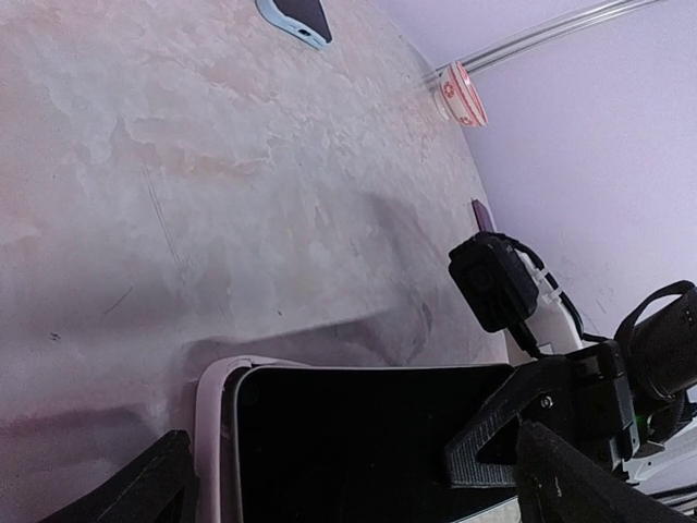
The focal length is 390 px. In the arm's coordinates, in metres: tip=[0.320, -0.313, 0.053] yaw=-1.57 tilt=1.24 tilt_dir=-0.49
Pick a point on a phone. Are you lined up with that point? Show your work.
Phone: pixel (298, 16)
Where the gripper would land, going straight down: (277, 453)
Error right in the picture ≈ -0.018 m, ignoring height (the point only appears right of the landing spot because of the viewpoint)
Error up in the picture ≈ 0.255 m
Picture right, in the arm's axes = (cos(yaw), sin(yaw)) = (cos(-1.57), sin(-1.57)) = (0.001, -1.000)
Picture up, in the arm's axes = (-sin(yaw), cos(yaw)) = (1.000, 0.001)
Move = error right × picture right + error up × picture up = -0.018 × (0.001, -1.000) + 0.255 × (1.000, 0.001) = (0.255, 0.018) m
Goal = tip + move = (0.320, -0.313) + (0.255, 0.018) = (0.575, -0.295) m
Distance to move = √(0.255² + 0.018²) = 0.256 m
Lined up (within 0.02 m)? 0.256 ≥ 0.02, so no
